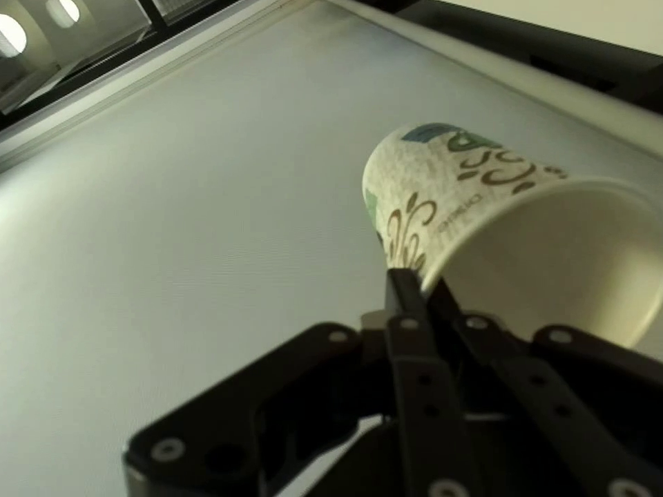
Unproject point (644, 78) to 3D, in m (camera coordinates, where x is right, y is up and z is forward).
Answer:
(0.325, 0.178, 0.538)

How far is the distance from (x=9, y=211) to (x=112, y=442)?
0.89 m

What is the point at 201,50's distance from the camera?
1689mm

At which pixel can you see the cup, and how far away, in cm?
(468, 173), 16.4 cm

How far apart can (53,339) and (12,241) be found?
446 mm

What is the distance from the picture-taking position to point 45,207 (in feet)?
3.33

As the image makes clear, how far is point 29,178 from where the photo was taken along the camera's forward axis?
126.9 centimetres

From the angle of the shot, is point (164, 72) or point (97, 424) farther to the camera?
point (164, 72)

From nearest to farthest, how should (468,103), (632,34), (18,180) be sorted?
(632,34)
(468,103)
(18,180)

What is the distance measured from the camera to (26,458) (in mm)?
451

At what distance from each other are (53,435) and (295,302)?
10.01 inches

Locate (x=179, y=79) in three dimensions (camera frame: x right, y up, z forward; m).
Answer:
(-0.454, 0.505, 1.505)

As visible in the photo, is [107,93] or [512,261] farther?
[107,93]

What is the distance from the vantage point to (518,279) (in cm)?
21.2

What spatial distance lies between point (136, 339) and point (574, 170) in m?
0.46

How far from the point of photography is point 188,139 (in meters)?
1.00

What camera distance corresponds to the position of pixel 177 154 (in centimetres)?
96.0

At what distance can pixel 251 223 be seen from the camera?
628 mm
